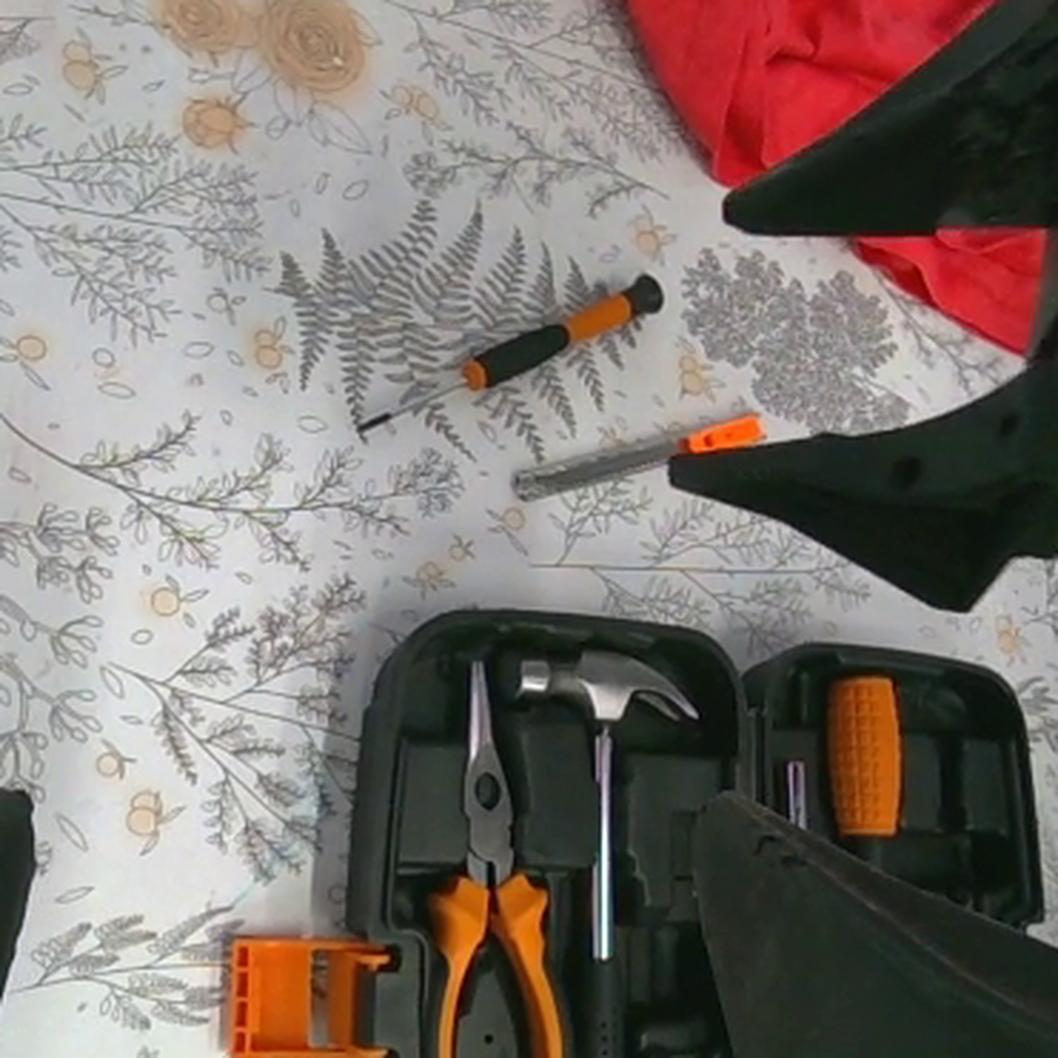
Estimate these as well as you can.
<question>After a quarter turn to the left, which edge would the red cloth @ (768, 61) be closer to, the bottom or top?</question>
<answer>Top.</answer>
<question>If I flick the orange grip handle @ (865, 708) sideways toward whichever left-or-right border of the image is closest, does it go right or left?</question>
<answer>Right.</answer>
